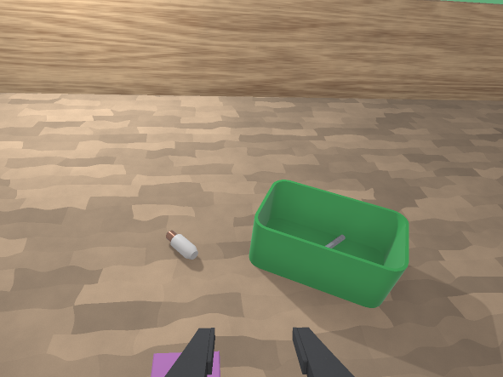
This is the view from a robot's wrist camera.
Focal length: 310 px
Input: L/R offset to the bin at (322, 227) from the tips?
1. 10.1 centimetres to the right 2. 10.1 centimetres to the left
Output: 1. 10.1 centimetres to the right
Input: distance left right from fingers to the plug at (182, 245)?
1. 6.8 centimetres to the right 2. 6.8 centimetres to the left
Output: 2. 6.8 centimetres to the left
Input: How much lateral travel brings the tool tip in line with the spot at (427, 253)?
1. 22.8 centimetres to the right 2. 22.8 centimetres to the left
Output: 1. 22.8 centimetres to the right
Input: Do I correct left or right to get aligned with the spot at (60, 322)?
1. left 2. right
Output: 1. left
Input: Tell me the along-axis distance from the gripper's tips to the bin at (322, 227).
1. 23.1 centimetres 2. 16.0 centimetres
Output: 1. 23.1 centimetres
